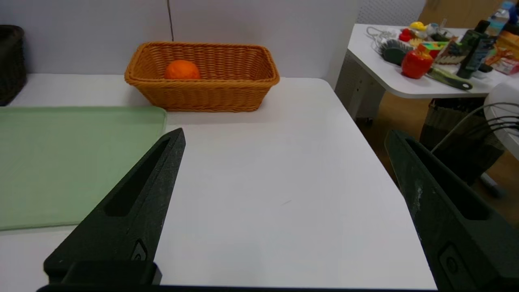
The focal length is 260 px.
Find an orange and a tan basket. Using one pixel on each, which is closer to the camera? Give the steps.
Orange: at (183, 69), depth ≈ 52.1 cm
Tan basket: at (236, 67), depth ≈ 64.4 cm
Depths: 52.1 < 64.4
Closer: orange
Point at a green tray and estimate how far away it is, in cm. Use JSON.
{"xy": [73, 148], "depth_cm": 43.8}
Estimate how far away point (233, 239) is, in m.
0.346
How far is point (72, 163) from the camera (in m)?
0.414
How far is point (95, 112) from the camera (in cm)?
51.7
